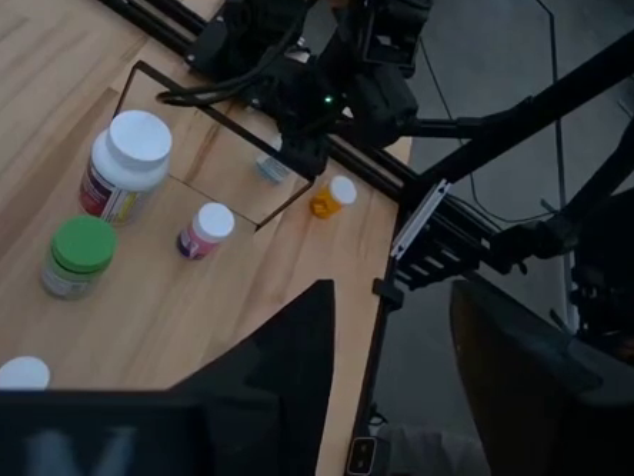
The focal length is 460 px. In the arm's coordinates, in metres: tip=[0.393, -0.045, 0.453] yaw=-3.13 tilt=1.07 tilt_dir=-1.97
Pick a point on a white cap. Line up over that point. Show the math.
White cap: pixel (24, 375)
Spot straight below the gripper: (66, 467)
Error right in the picture: about -0.061 m
Error up in the picture: about 0.048 m
Picture right, in the arm's axes = (cos(yaw), sin(yaw)) = (cos(-3.13), sin(-3.13)) = (-1.000, -0.012)
Picture up, in the arm's axes = (-sin(yaw), cos(yaw)) = (0.012, -1.000)
Move = error right * picture right + error up * picture up = -0.061 * (-1.000, -0.012) + 0.048 * (0.012, -1.000) = (0.062, -0.047) m
New position = tip + move = (0.393, -0.045) + (0.062, -0.047) = (0.455, -0.092) m
Length of the move = sqrt(0.062^2 + (-0.047)^2) = 0.078 m
Lined up already (within 0.02 m)? 0.078 >= 0.02, so no
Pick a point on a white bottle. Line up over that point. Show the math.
White bottle: pixel (132, 147)
Spot straight below the gripper: (66, 467)
Error right in the picture: about -0.050 m (measured in the arm's xy plane; from this camera angle, the point appears right of the landing spot)
Error up in the picture: about 0.225 m
Picture right, in the arm's axes = (cos(yaw), sin(yaw)) = (cos(-3.13), sin(-3.13)) = (-1.000, -0.012)
Picture up, in the arm's axes = (-sin(yaw), cos(yaw)) = (0.012, -1.000)
Move = error right * picture right + error up * picture up = -0.050 * (-1.000, -0.012) + 0.225 * (0.012, -1.000) = (0.053, -0.224) m
New position = tip + move = (0.393, -0.045) + (0.053, -0.224) = (0.446, -0.269) m
Length of the move = sqrt(0.053^2 + (-0.224)^2) = 0.230 m
Lined up already (within 0.02 m)? 0.230 >= 0.02, so no
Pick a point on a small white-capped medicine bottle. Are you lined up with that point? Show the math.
Small white-capped medicine bottle: pixel (212, 226)
Spot straight below the gripper: (66, 467)
Error right in the picture: about 0.046 m
Error up in the picture: about 0.211 m
Picture right, in the arm's axes = (cos(yaw), sin(yaw)) = (cos(-3.13), sin(-3.13)) = (-1.000, -0.012)
Picture up, in the arm's axes = (-sin(yaw), cos(yaw)) = (0.012, -1.000)
Move = error right * picture right + error up * picture up = 0.046 * (-1.000, -0.012) + 0.211 * (0.012, -1.000) = (-0.043, -0.212) m
New position = tip + move = (0.393, -0.045) + (-0.043, -0.212) = (0.350, -0.257) m
Length of the move = sqrt((-0.043)^2 + (-0.212)^2) = 0.216 m
Lined up (within 0.02 m)? 0.216 >= 0.02, so no
